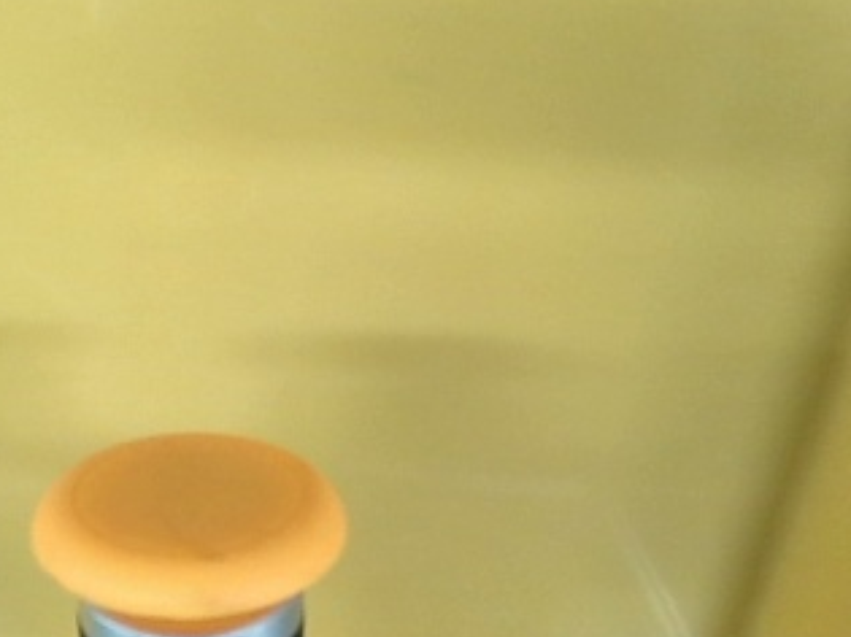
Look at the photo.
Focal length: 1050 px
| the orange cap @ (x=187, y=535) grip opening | 3.8 centimetres |
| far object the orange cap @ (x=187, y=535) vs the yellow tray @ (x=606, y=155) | The yellow tray |
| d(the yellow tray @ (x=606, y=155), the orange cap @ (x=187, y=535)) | 12.2 centimetres |
